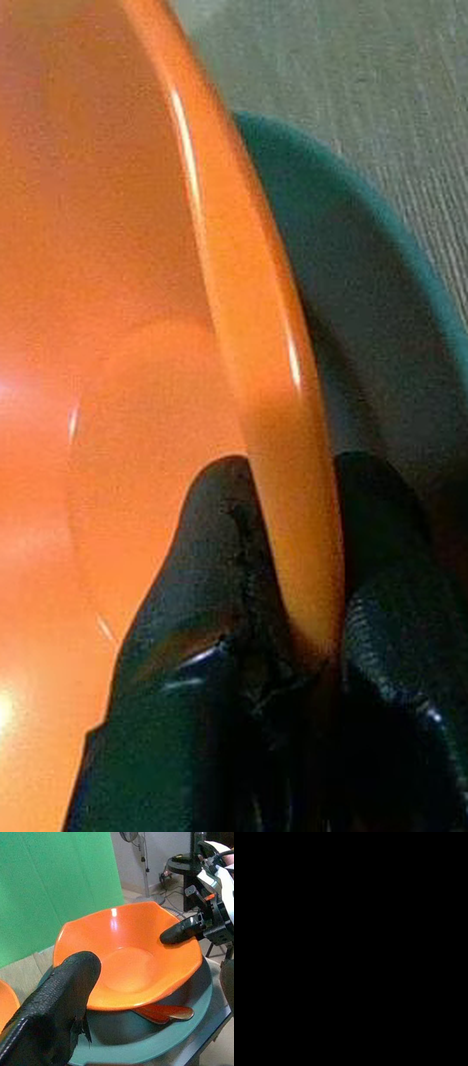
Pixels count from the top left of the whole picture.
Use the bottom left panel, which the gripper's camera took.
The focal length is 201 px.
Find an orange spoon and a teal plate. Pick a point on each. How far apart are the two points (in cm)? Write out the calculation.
Orange spoon: at (161, 1012), depth ≈ 22.9 cm
Teal plate: at (129, 1046), depth ≈ 21.4 cm
Offset across the image ≈ 4.8 cm
Depth offset = 22.9 - 21.4 = 1.5 cm
Straight-line distance = sqrt(offset across the image^2 + depth offset^2) = sqrt(4.8^2 + 1.5^2) = 5.0 cm
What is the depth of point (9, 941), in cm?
36.5
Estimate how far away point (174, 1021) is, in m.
0.225
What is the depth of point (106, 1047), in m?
0.218
